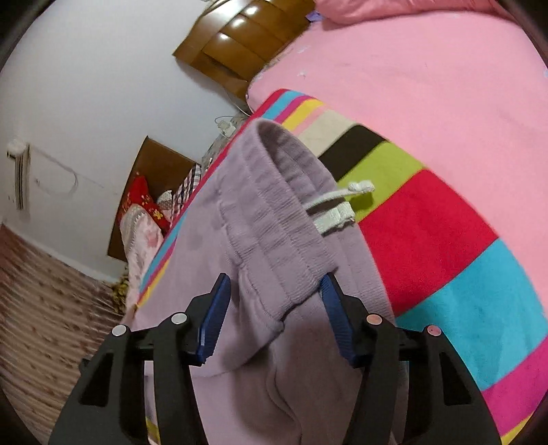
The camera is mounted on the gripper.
Input: depth from camera for the spot at pixel (321, 193)
(Unit: mm) A rough figure will do.
Output: 154 mm.
Input: Where along the depth axis is the spot at pixel (207, 73), counting from the camera? (Unit: mm) A rough figure will do.
Output: 1049 mm.
Input: What distance separates the spot at pixel (351, 157) from the camera? (Unit: mm) A rough figure will do.
Output: 158 mm.
Input: From the camera, how far is the spot at pixel (266, 266)? (Unit: mm) A rough figure will do.
Output: 132 mm.
Input: What's the distance to the spot at pixel (363, 245) from the camera position? (Unit: mm) A rough figure will do.
Output: 121 mm.
Input: Compute the depth of the spot at pixel (269, 403) in camera coordinates. (Unit: mm) A rough figure will do.
Output: 107 mm.
Input: Check whether the distance from the camera to the spot at pixel (227, 370) exceeds 340 mm.
Output: No.
